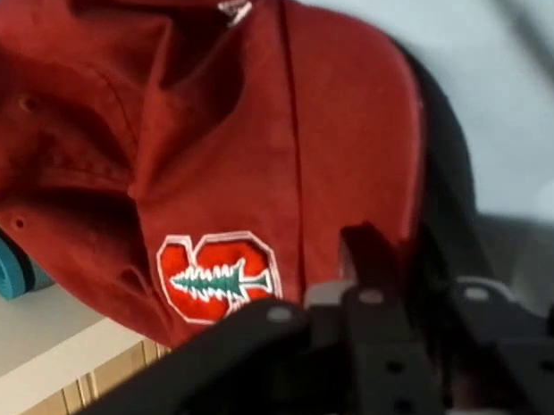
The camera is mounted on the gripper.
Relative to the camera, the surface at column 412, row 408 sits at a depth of 89mm.
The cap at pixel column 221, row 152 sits 192mm from the camera.
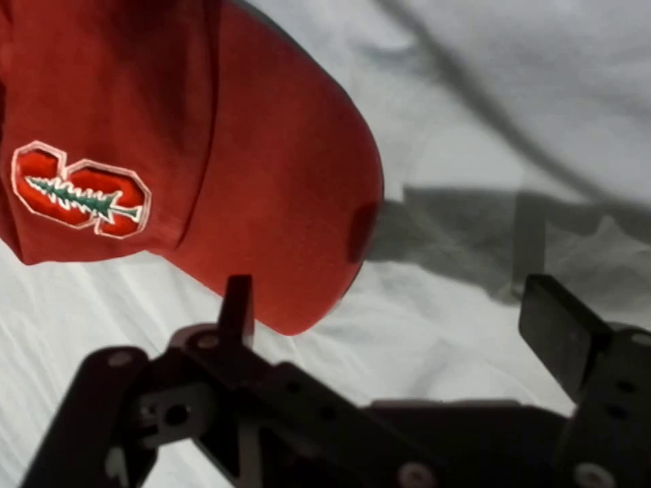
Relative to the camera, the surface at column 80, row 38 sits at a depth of 183mm.
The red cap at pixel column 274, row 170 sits 199mm from the camera.
